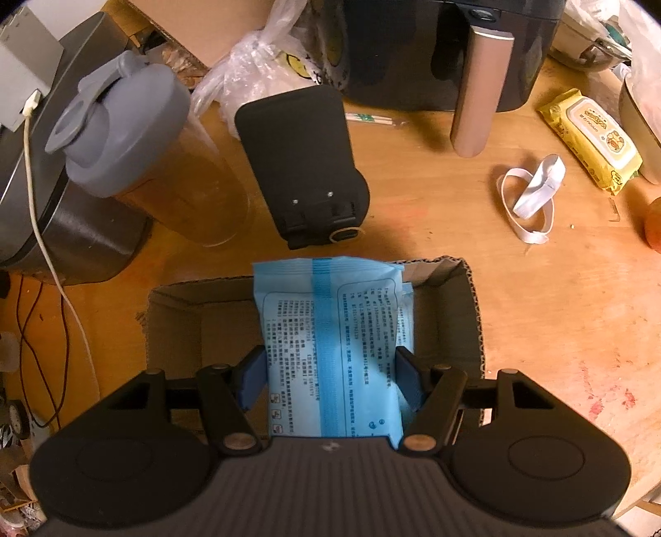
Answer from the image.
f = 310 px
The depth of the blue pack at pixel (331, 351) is 13.3 centimetres.
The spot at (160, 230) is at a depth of 30.4 centimetres.
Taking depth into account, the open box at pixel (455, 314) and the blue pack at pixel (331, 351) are 11.6 centimetres apart.
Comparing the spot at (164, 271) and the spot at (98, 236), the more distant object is the spot at (164, 271).
